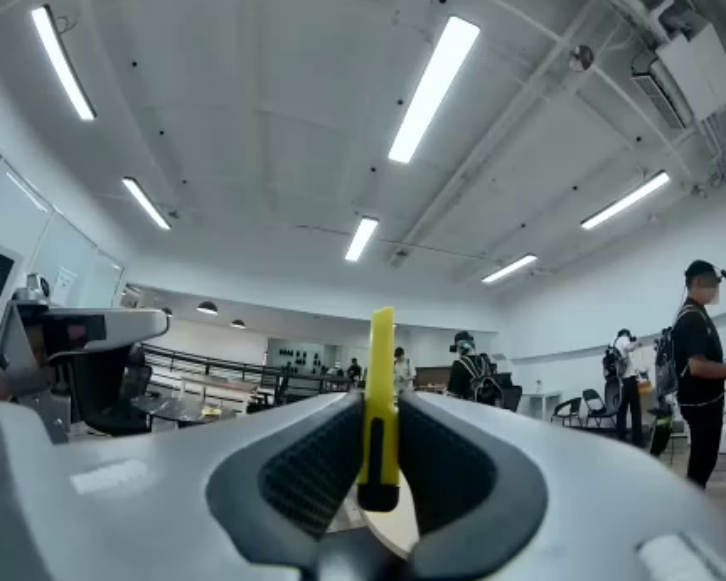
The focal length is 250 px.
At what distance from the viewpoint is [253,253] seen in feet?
16.137

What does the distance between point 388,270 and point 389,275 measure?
0.121m

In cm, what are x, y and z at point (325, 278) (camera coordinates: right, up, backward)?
(-76.8, 23.7, -521.8)

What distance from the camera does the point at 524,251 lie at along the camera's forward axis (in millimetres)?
4456

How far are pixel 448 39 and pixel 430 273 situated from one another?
5110mm

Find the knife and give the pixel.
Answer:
(381,410)

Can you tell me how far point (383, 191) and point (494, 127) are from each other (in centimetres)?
188.8

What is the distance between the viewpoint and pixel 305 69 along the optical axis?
2021 millimetres

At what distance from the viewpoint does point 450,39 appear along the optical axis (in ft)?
3.370

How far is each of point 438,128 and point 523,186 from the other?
1517 mm

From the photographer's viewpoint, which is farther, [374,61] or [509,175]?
[509,175]

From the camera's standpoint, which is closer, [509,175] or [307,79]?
[307,79]

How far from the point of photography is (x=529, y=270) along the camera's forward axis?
469.7cm

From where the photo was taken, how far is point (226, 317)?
703.8 cm

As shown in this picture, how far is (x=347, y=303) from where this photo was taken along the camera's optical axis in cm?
523.1

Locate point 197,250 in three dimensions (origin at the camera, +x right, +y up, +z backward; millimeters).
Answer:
(-3336, 752, -4623)

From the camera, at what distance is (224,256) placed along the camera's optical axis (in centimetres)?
475.2

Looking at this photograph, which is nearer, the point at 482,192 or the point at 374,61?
the point at 374,61
